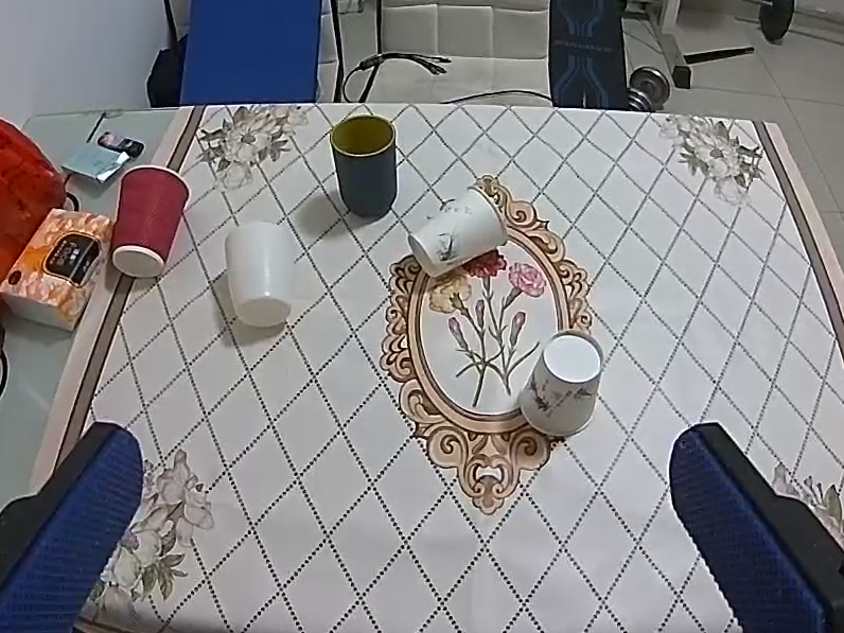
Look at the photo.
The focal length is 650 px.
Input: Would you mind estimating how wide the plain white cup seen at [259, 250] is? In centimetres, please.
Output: Close to 6.9 centimetres.
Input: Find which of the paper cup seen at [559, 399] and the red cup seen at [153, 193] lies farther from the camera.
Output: That would be the red cup.
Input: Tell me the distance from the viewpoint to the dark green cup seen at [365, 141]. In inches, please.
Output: Roughly 28.8 inches from the viewpoint.
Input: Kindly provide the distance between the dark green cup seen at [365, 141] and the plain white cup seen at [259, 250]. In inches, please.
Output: About 7.0 inches, straight-line.
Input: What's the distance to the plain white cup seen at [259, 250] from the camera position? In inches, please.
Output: The depth is 25.9 inches.
